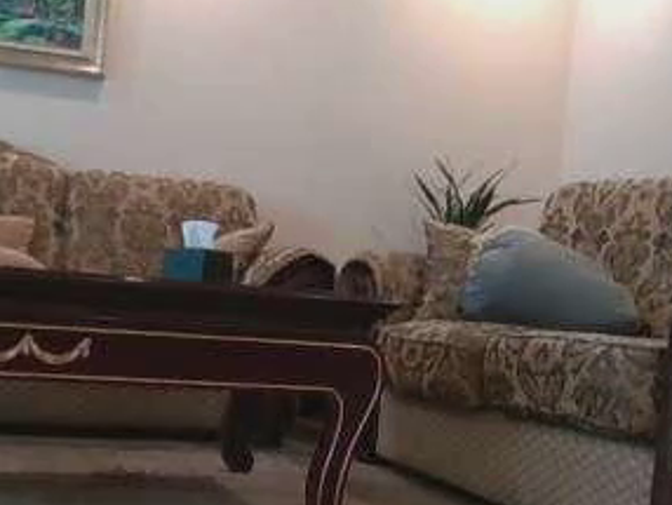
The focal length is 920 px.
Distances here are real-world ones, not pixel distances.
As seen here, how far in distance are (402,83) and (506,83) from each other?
1.747ft

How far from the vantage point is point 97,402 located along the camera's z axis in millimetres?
2870

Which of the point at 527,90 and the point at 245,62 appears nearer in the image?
the point at 245,62

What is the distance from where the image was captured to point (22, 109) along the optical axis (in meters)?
3.733

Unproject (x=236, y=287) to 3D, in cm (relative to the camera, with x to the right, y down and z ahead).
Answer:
(-19.7, 7.0, 179.6)

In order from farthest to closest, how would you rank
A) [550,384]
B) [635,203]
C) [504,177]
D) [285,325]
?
[504,177] > [635,203] > [550,384] > [285,325]

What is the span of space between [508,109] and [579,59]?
15.89 inches

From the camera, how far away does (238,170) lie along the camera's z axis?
4.071 m

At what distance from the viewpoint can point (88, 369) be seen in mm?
1702

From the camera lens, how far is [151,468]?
2.480m

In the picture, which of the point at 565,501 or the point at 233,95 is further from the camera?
the point at 233,95

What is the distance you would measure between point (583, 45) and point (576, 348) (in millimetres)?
3004

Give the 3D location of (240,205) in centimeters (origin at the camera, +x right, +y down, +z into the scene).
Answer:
(-39.0, -18.6, 375.6)

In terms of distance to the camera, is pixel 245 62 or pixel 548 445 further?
pixel 245 62

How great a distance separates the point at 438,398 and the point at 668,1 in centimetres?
244.1

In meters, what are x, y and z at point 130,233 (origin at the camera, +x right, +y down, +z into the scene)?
(-0.798, -0.073, 3.537)

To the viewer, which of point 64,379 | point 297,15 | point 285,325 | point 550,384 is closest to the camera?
point 64,379

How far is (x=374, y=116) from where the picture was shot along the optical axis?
14.196ft

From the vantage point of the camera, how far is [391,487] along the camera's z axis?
2.542m

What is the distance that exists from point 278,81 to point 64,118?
0.955 m

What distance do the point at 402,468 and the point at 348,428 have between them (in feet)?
3.193

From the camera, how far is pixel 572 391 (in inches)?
76.33

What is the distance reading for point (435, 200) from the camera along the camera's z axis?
4.241 metres
